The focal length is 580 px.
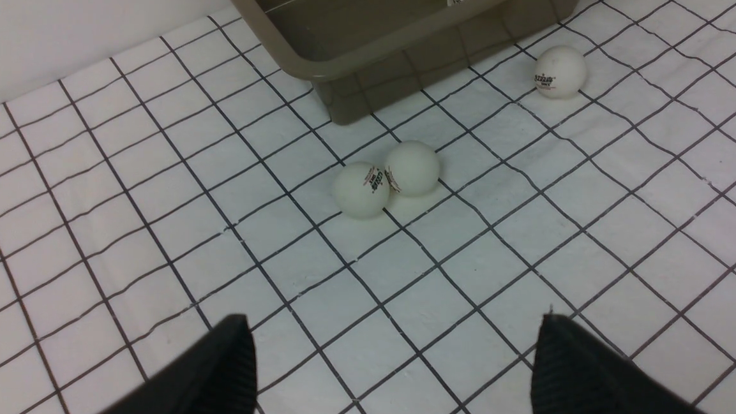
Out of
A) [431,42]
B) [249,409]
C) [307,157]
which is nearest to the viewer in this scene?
[249,409]

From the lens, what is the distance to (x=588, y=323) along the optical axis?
358 millimetres

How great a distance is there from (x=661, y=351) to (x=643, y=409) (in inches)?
12.01

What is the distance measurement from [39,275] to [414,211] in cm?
26.6

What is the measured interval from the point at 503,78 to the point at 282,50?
0.643 ft

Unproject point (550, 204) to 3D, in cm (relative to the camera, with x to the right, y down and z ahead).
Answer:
(13.0, -0.2, 40.9)

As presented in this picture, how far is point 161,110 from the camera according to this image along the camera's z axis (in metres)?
0.49

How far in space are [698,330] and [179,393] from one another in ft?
1.17

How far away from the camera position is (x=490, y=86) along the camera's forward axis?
479 mm

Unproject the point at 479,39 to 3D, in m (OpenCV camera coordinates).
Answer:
(0.086, -0.130, 0.445)

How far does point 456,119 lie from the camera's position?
1.511ft

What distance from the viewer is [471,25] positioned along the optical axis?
0.42 metres

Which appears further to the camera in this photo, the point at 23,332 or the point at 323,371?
the point at 23,332

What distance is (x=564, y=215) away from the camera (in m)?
0.40

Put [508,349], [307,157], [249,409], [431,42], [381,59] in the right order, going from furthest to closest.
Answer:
1. [307,157]
2. [431,42]
3. [381,59]
4. [508,349]
5. [249,409]

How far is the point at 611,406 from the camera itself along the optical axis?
84 millimetres

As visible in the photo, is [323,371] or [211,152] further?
[211,152]

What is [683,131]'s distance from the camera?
1.432 ft

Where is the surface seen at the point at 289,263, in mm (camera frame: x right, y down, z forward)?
(-54, 39, 399)

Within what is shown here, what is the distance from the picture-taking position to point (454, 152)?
1.448 feet

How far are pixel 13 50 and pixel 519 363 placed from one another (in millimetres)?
462

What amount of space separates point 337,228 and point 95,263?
0.17 meters
